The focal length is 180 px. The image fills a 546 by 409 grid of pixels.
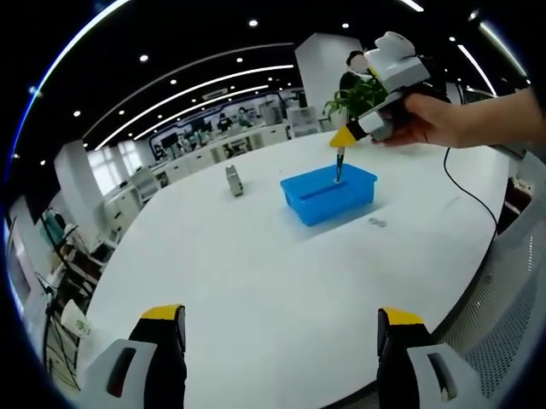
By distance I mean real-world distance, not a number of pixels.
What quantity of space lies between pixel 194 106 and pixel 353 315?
5985 mm

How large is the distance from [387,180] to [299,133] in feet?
8.60

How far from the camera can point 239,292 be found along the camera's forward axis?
228 millimetres

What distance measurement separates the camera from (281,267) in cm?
25.2

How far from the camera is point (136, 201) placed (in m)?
2.23

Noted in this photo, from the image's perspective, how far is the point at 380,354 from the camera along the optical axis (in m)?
0.06

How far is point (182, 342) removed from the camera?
68 mm

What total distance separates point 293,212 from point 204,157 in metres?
2.51

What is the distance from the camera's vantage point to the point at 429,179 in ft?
1.17

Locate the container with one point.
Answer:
[328,194]

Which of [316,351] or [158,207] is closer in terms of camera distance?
[316,351]

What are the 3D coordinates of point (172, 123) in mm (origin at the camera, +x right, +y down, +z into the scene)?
(-3393, -3006, 4160)

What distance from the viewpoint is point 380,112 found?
164 mm

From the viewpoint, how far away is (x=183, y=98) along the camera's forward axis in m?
3.86

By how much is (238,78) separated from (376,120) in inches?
222.25

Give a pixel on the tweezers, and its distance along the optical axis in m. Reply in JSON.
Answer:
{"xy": [339, 164], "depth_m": 0.267}

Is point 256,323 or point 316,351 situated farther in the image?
point 256,323

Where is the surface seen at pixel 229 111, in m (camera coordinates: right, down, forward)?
(-1.567, -3.251, 4.402)

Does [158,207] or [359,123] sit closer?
[359,123]
